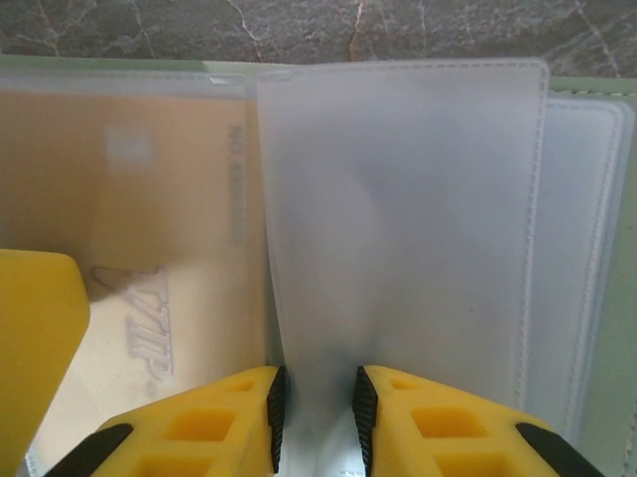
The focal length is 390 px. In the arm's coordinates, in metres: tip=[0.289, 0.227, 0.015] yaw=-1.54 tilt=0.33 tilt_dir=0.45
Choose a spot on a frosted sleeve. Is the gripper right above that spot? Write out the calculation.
Frosted sleeve: pixel (398, 219)
Where the gripper would land: (324, 381)
Error right in the image ≈ 0.016 m
Error up in the image ≈ 0.041 m
Image right, in the arm's axes = (cos(yaw), sin(yaw)) = (cos(-1.54), sin(-1.54)) = (0.031, -1.000)
Image up, in the arm's axes = (-sin(yaw), cos(yaw)) = (1.000, 0.031)
Move = error right * image right + error up * image up = 0.016 * (0.031, -1.000) + 0.041 * (1.000, 0.031) = (0.041, -0.015) m
Target = tip + move = (0.289, 0.227) + (0.041, -0.015) = (0.330, 0.212) m
Length of the move = sqrt(0.041^2 + (-0.015)^2) = 0.044 m
Lined up (within 0.02 m)? 0.044 >= 0.02, so no
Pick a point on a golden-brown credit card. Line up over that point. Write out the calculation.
Golden-brown credit card: pixel (129, 248)
Where the gripper would land: (324, 381)
Error right in the image ≈ -0.045 m
Error up in the image ≈ 0.032 m
Image right, in the arm's axes = (cos(yaw), sin(yaw)) = (cos(-1.54), sin(-1.54)) = (0.031, -1.000)
Image up, in the arm's axes = (-sin(yaw), cos(yaw)) = (1.000, 0.031)
Move = error right * image right + error up * image up = -0.045 * (0.031, -1.000) + 0.032 * (1.000, 0.031) = (0.031, 0.046) m
Target = tip + move = (0.289, 0.227) + (0.031, 0.046) = (0.320, 0.273) m
Length of the move = sqrt(0.031^2 + 0.046^2) = 0.055 m
Lined up already (within 0.02 m)? 0.055 >= 0.02, so no
